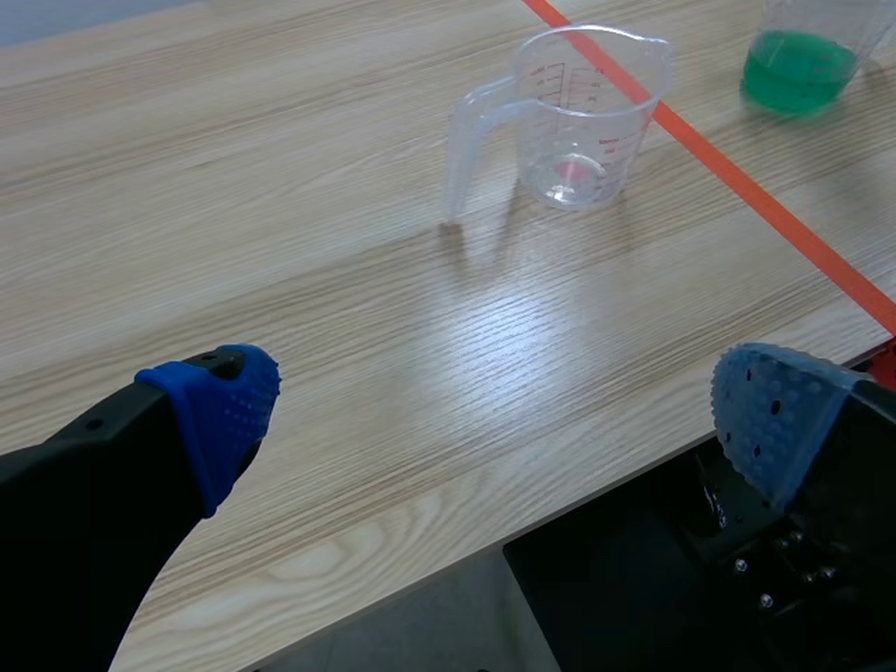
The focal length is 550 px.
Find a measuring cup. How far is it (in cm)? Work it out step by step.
Location: (580, 126)
Endpoints: (452, 121), (648, 121)
Size in the image = 648 - 452 = 196 px
Actual size ≈ 11.3 cm
Distance = focal length · actual size / size in the image = 550 · 11.3 / 196 = 31.7 cm
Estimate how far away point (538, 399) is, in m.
0.301
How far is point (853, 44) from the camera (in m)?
0.381
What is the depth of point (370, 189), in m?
0.394
